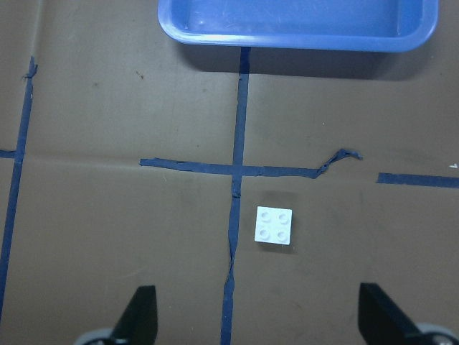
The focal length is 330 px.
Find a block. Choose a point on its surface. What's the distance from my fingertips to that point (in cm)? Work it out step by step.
Where the fingertips would meet: pixel (256, 295), depth: about 16.0 cm
Block: pixel (273, 224), depth: about 30.3 cm
Forward = object depth - fingertip depth = 30.3 - 16.0 = 14.3 cm
Right of the fingertips: about 2.6 cm
Down from the fingertips: about -1.0 cm
Straight-line distance = sqrt(forward^2 + right^2 + down^2) = sqrt(14.3^2 + 2.6^2 + (-1.0)^2) = 14.6 cm
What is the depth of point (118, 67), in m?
0.361
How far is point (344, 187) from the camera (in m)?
0.318
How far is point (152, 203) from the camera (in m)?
0.338
